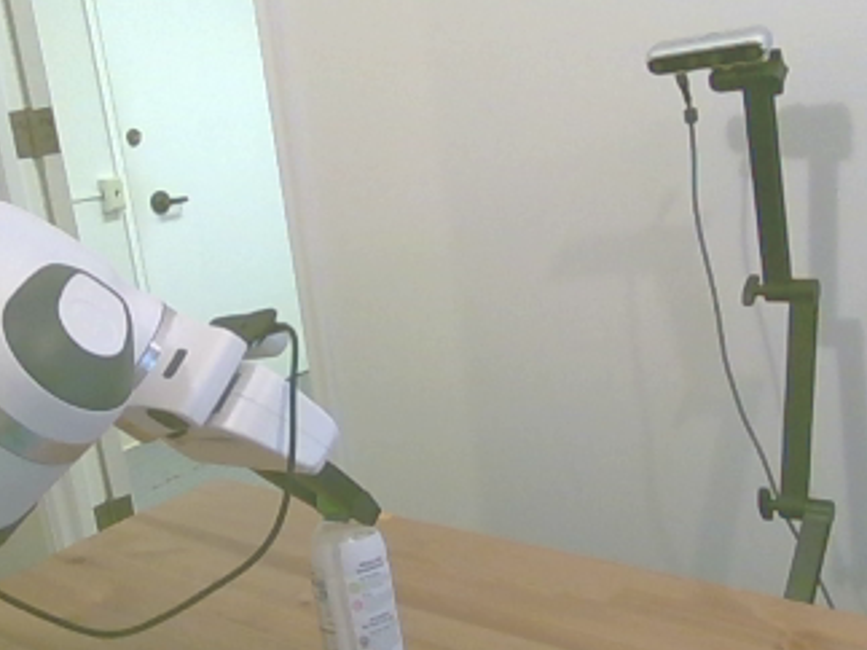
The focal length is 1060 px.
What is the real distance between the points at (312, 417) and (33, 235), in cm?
20.5
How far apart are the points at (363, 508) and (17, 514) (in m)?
0.258
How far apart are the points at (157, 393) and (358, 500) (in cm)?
18.8
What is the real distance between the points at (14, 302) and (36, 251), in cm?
6.7
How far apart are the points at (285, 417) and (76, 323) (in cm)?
14.5
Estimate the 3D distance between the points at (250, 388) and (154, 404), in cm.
6.2
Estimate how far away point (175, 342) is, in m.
0.684
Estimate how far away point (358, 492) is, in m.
0.778
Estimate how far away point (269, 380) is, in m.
0.664
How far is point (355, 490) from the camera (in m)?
0.776
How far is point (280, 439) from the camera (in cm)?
66.0
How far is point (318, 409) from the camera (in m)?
0.675
